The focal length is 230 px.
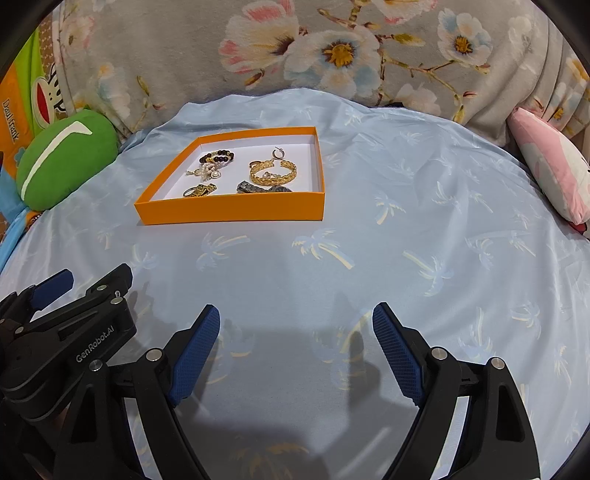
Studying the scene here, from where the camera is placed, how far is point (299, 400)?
10.6 cm

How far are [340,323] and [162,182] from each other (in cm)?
27.0

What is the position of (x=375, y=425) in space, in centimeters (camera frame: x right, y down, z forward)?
(4.3, 9.7, 9.2)

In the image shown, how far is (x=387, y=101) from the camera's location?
445 mm

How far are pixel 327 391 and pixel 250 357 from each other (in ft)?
0.164

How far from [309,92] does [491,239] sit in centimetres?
43.6

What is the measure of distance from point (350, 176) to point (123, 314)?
27.0 cm

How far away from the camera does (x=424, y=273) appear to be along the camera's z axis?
16.4 cm

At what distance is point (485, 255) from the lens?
17.5 centimetres

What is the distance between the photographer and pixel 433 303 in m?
0.145

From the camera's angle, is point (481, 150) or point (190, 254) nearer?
point (190, 254)

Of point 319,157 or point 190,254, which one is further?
point 319,157

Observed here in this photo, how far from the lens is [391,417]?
9.4 centimetres

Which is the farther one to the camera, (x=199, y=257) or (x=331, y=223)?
(x=331, y=223)

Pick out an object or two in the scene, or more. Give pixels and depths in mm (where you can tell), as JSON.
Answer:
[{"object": "green cushion", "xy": [62, 162]}, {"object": "dark bead bracelet", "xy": [217, 156]}, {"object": "grey metal band", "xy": [263, 189]}, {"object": "gold woven bangle", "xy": [273, 173]}, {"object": "hoop earring", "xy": [277, 153]}, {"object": "orange tray", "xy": [228, 212], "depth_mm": 210}]

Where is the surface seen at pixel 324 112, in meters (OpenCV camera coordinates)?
(0.054, -0.264, 0.385)

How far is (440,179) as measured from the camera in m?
0.256

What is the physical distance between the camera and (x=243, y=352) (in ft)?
0.419
